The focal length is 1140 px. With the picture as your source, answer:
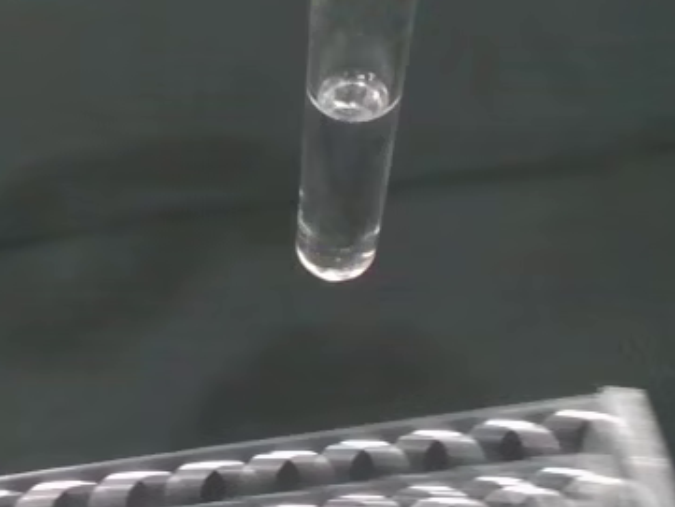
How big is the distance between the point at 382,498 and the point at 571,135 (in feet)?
0.768

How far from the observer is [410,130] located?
1.899 ft

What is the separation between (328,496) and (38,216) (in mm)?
211

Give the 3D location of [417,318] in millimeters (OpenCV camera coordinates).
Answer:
(35, 28, 496)

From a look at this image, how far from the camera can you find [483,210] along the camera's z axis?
0.540 meters

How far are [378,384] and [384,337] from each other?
2.5 centimetres

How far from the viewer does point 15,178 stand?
0.558 meters

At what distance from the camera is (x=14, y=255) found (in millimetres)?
522

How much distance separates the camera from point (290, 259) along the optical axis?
20.47 inches

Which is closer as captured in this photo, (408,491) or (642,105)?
(408,491)

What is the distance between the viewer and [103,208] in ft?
1.783

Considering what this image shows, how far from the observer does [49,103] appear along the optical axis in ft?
1.960

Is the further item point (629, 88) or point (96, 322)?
point (629, 88)

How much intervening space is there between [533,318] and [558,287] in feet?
0.072

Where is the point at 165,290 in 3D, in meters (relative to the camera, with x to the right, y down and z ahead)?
(-0.077, 0.017, 0.507)

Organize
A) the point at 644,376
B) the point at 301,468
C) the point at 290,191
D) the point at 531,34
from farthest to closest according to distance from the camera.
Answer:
the point at 531,34, the point at 290,191, the point at 644,376, the point at 301,468

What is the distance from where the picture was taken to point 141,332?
19.32 inches

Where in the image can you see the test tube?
(354, 75)
